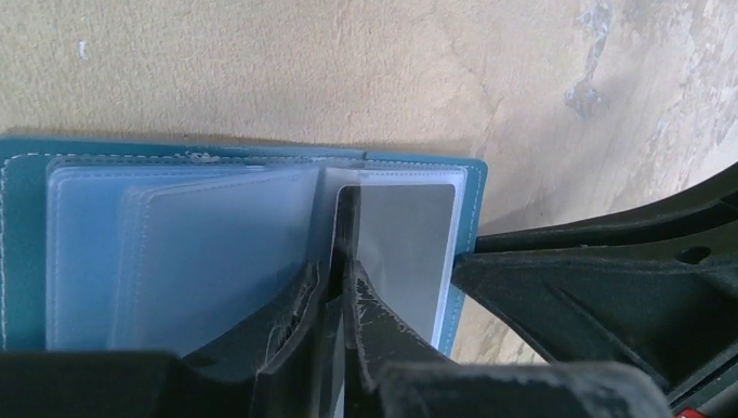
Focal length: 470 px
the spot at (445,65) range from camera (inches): 6.8
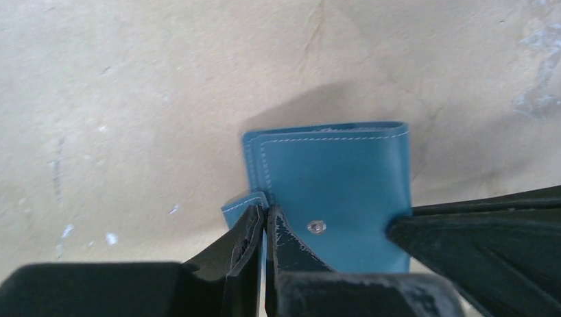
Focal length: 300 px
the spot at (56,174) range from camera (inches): 5.7
